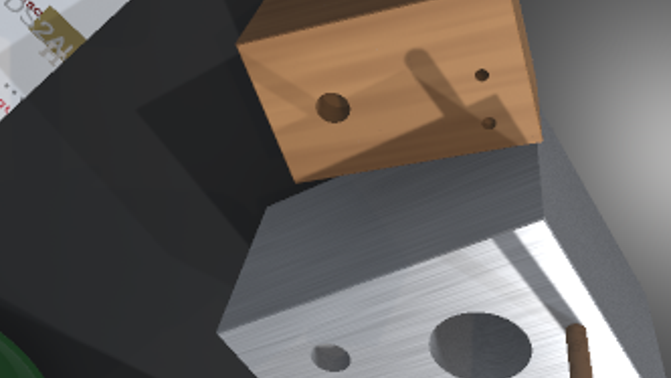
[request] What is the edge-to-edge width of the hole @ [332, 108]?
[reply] 1.1 centimetres.
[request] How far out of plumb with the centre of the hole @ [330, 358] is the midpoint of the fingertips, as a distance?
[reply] 10.0 centimetres.
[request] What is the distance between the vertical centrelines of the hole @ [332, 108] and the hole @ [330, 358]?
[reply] 7.8 centimetres.
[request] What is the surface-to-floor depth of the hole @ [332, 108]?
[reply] 0.9 centimetres.
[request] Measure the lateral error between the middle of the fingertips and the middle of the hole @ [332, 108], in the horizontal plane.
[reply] 3.4 centimetres.
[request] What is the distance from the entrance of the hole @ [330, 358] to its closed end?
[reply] 0.6 centimetres.
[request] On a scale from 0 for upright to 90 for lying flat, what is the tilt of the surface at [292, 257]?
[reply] 0 deg.
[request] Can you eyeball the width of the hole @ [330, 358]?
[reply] 1.3 centimetres.
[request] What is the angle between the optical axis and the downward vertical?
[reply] 39 deg.
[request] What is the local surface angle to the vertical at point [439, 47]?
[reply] 90 deg.
